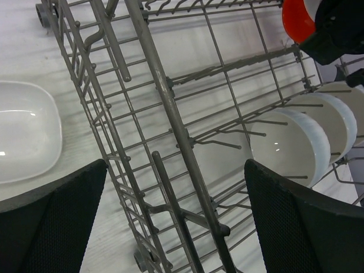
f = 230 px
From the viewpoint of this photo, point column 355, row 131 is 31.5 cm away.
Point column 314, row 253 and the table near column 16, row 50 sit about 34.8 cm from each other.
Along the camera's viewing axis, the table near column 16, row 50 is 27.8 cm out.
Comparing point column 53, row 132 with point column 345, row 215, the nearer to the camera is point column 345, row 215.
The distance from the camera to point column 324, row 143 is 27.3 cm.
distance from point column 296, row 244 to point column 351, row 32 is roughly 14.7 cm
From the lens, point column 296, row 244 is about 8.4 cm away.
